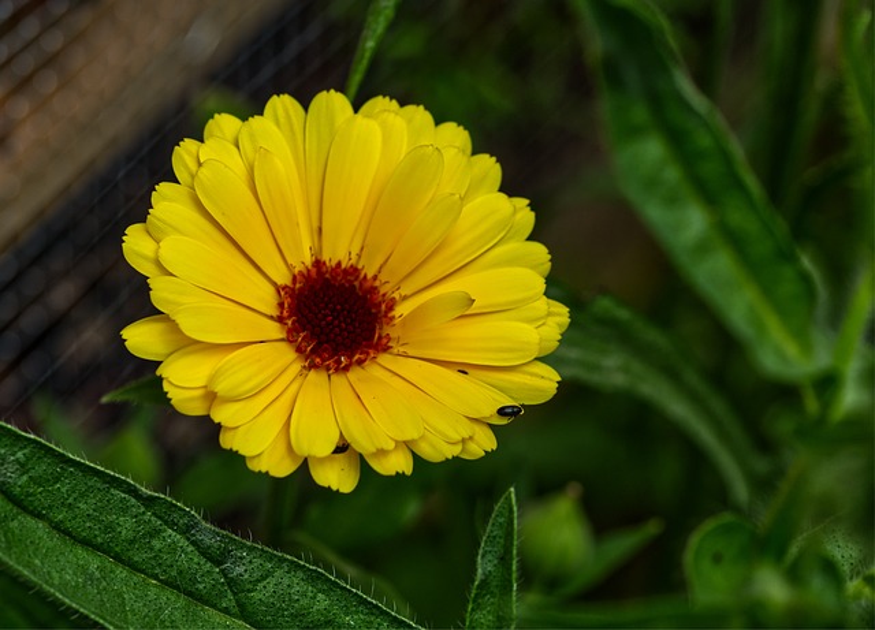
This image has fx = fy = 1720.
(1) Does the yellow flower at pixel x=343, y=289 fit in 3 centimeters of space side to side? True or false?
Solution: false
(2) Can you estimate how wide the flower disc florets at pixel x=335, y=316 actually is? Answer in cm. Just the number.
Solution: 1.5
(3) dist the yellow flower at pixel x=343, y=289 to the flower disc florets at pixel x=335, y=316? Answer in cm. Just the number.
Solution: 0.7
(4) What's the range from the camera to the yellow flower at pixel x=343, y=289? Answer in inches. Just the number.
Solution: 9.1
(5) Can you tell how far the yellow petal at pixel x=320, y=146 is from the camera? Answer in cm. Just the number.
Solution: 21.9
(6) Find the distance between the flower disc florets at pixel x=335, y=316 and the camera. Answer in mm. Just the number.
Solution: 225
